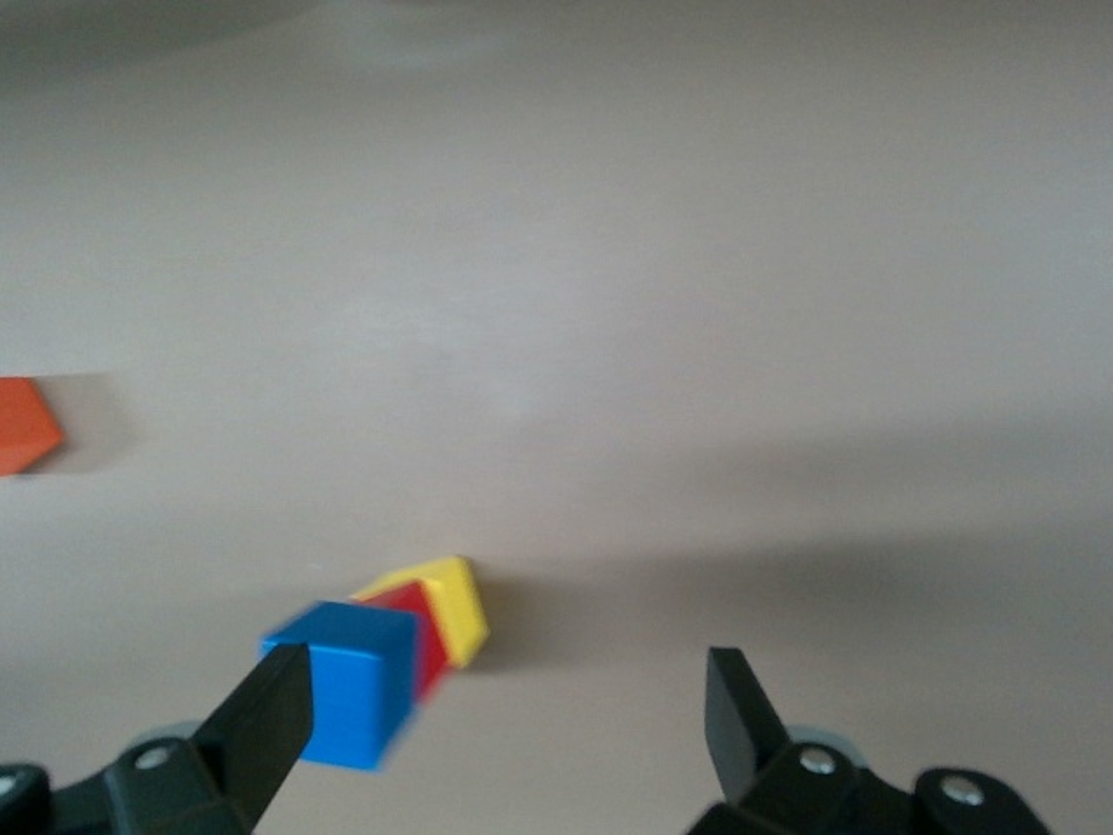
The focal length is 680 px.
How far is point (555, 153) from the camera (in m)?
0.37
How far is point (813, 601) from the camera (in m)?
0.37
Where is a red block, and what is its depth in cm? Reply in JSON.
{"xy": [407, 599], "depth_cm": 32.5}
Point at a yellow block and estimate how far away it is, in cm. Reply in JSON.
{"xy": [446, 578], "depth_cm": 37.0}
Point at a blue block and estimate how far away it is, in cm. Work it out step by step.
Location: (360, 644)
Edge pixels: (333, 764), (341, 605)
Size in pixels = sqrt((341 - 333)^2 + (764 - 605)^2) = 159 px
True size ≈ 6.4 cm
Depth = focal length * true size / size in pixels = 680 * 6.4 / 159 = 27.4 cm
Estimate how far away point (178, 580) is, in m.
0.43
